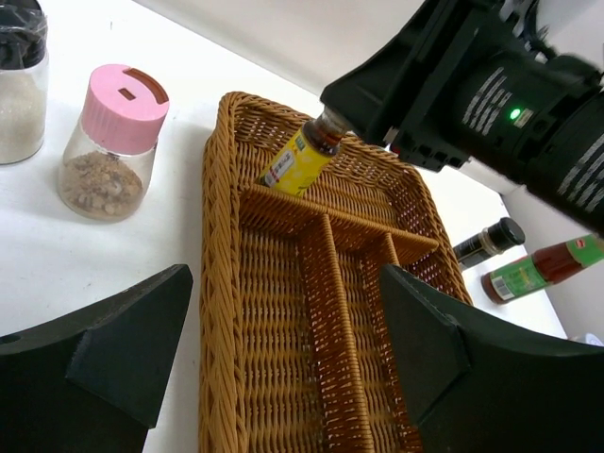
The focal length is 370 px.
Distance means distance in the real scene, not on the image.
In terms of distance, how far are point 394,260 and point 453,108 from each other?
198mm

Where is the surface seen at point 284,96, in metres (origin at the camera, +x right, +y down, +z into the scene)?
(-0.015, -0.193, 0.524)

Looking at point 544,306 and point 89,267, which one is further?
point 544,306

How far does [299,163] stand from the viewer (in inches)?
12.08

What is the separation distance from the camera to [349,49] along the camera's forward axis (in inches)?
21.72

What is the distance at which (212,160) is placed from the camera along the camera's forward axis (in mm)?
334

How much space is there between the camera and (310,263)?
1.131 ft

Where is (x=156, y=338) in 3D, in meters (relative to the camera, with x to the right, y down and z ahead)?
(-0.044, 0.033, 0.115)

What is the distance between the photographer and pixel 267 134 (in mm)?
406

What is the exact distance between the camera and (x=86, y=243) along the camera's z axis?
0.268 meters

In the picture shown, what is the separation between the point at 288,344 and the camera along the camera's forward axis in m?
0.308

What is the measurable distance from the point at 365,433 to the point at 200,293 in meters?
0.159

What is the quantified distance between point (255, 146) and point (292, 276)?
15.7cm

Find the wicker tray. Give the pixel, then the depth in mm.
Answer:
(219, 283), 243 mm

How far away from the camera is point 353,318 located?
0.368 m

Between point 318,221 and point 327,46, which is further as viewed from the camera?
point 327,46

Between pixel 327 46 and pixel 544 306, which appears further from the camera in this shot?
pixel 544 306

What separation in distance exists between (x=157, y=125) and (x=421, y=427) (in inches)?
8.43
